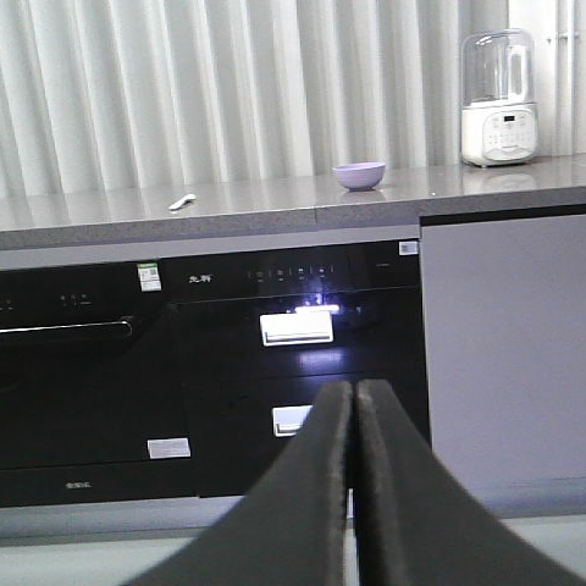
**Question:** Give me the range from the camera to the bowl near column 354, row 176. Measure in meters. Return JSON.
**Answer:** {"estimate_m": 1.443}

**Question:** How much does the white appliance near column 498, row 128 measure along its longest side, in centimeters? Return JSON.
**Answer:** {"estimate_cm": 36.1}

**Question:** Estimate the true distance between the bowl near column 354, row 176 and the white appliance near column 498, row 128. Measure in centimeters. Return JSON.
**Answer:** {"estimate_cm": 47.4}

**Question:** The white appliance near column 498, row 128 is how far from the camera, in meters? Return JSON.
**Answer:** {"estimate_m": 1.655}

